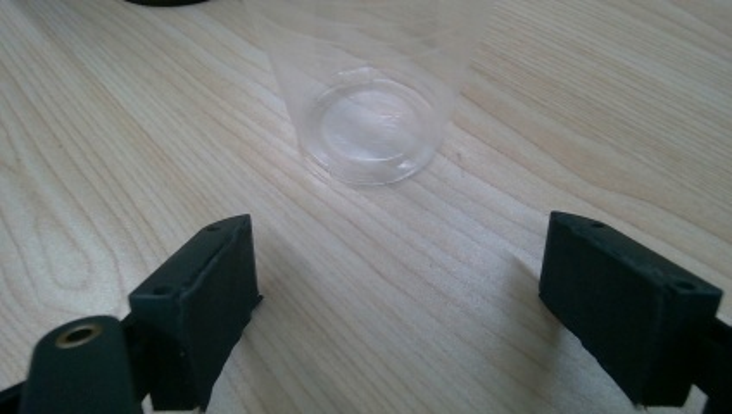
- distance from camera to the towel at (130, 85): No towel in view
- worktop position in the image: (111, 130)
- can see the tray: No
